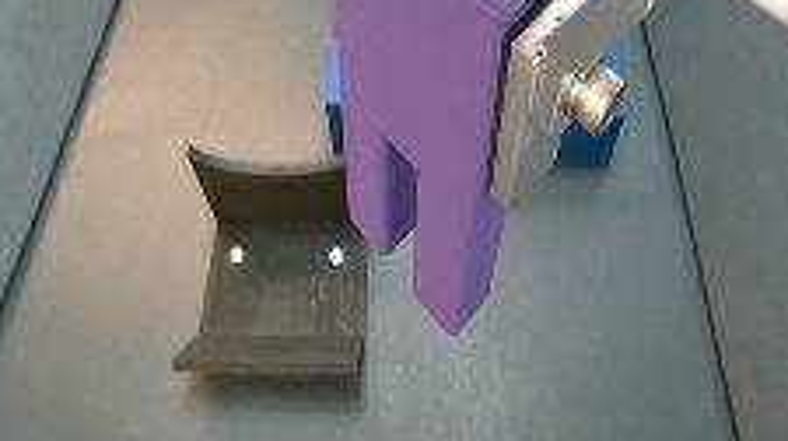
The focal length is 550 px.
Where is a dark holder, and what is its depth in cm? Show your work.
Pixel: (288, 274)
Opposite edges: (212, 261), (366, 272)
Size in the image = √((366 - 212)² + (272 - 261)²) = 154 px
True size ≈ 11.7 cm
Depth = focal length · true size / size in the image = 550 · 11.7 / 154 = 41.8 cm
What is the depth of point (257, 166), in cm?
38.6
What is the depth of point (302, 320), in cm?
39.1
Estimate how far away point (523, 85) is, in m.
0.11
